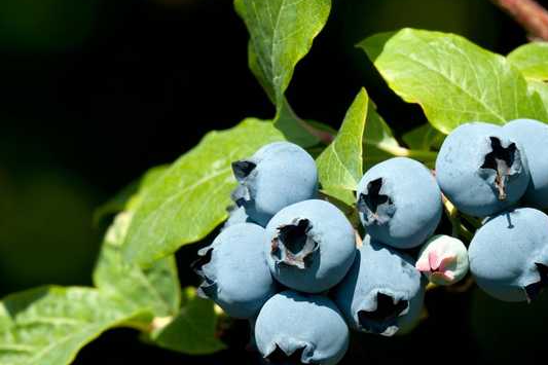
Question: Any idea how wide the ripe blue berry at [380, 290] is? Give it in meters.
Answer: About 0.014 m

Question: Can you tell how far the cluster of blueberries is from the camera? Give it in meters.
Answer: About 0.218 m

Question: How much is the distance from the star-shaped calyx at [503, 163] to the cluster of blueberries at [398, 215]? Give it in meters.
Answer: About 0.019 m

